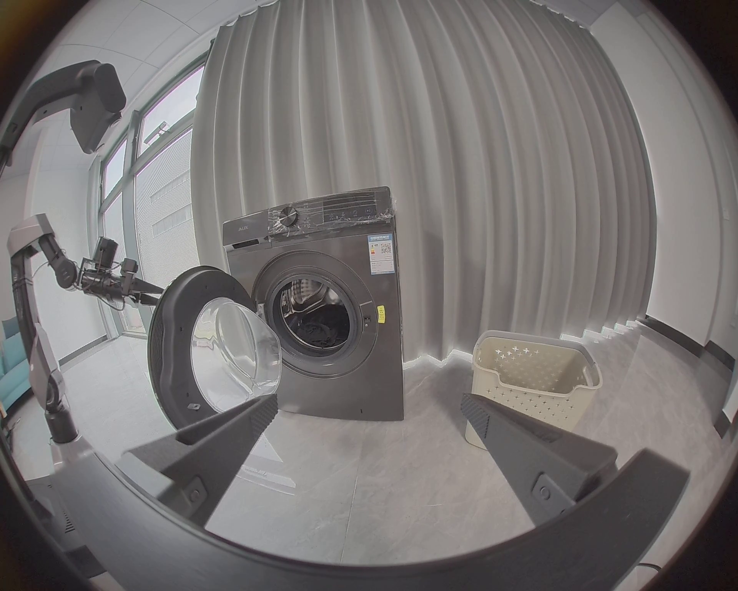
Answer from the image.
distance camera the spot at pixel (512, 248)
The distance between the lens and the spot at pixel (512, 248) is 0.869 metres.
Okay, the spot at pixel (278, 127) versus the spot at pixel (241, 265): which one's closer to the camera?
For the spot at pixel (278, 127) versus the spot at pixel (241, 265), closer to the camera is the spot at pixel (241, 265).
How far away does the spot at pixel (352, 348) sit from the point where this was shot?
Measured from the camera, the spot at pixel (352, 348) is 0.645 metres away.
